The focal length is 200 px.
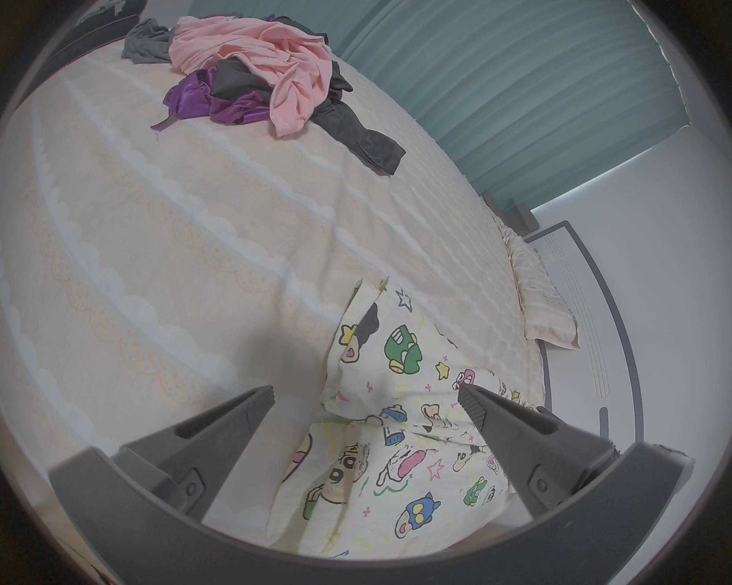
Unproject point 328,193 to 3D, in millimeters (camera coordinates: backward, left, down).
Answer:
(-199, 39, -108)

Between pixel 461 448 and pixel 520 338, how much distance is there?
52.1 centimetres

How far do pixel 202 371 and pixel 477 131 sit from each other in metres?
1.626

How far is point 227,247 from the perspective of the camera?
11.9 centimetres

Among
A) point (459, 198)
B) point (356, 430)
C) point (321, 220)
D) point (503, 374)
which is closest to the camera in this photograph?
point (356, 430)

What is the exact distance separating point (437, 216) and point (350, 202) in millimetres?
238

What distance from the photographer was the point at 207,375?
8.8cm

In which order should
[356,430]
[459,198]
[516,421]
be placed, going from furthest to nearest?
[459,198], [356,430], [516,421]

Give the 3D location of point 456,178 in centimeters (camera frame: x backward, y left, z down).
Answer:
(-73.4, -39.6, -49.3)

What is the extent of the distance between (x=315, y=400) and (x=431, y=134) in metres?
1.541

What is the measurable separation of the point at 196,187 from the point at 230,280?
86 millimetres

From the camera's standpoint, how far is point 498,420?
0.186 feet

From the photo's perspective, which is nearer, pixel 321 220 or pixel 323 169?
pixel 321 220

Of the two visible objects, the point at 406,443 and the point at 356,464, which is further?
the point at 406,443

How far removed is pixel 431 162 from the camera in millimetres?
561

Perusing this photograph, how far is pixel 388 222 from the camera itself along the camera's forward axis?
247mm

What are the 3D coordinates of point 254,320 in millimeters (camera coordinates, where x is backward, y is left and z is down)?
(-117, 71, 18)

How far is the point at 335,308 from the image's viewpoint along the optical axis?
159 millimetres

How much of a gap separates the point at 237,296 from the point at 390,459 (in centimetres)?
16.1

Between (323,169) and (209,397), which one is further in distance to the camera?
(323,169)

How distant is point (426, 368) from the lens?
0.194 m

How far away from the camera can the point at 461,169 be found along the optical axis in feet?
4.005

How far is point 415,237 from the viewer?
279 millimetres
